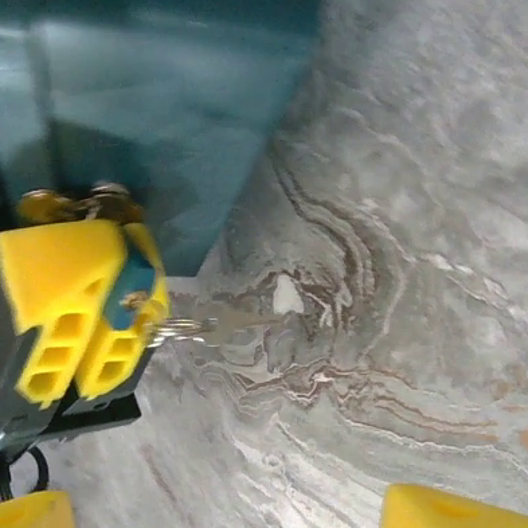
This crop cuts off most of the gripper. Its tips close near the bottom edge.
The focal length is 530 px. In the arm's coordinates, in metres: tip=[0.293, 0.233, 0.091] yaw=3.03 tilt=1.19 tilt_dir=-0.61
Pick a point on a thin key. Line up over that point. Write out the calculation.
Thin key: pixel (225, 320)
Where the gripper would land: (516, 460)
Offset right in the image ≈ -0.152 m
Offset up in the image ≈ 0.036 m
Image right, in the arm's axes = (cos(yaw), sin(yaw)) = (cos(3.03), sin(3.03)) = (-0.994, 0.111)
Image up, in the arm's axes = (-sin(yaw), cos(yaw)) = (-0.111, -0.994)
Move = offset right × image right + offset up × image up = -0.152 × (-0.994, 0.111) + 0.036 × (-0.111, -0.994) = (0.147, -0.053) m
Goal = tip + move = (0.293, 0.233) + (0.147, -0.053) = (0.440, 0.180) m
Length of the move = √(0.147² + (-0.053)²) = 0.156 m
Lined up before moving (within 0.02 m)? 0.156 ≥ 0.02, so no
